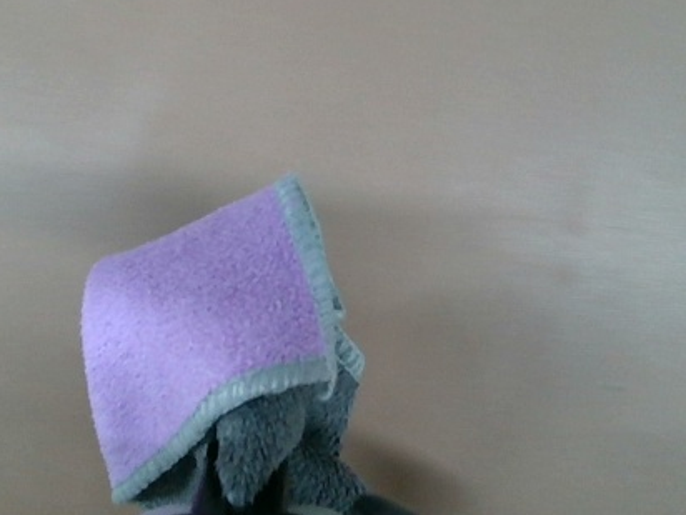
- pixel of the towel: [212, 337]
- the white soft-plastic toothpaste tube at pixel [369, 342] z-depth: not in view
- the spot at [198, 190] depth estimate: 11.6 in
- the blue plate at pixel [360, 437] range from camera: not in frame
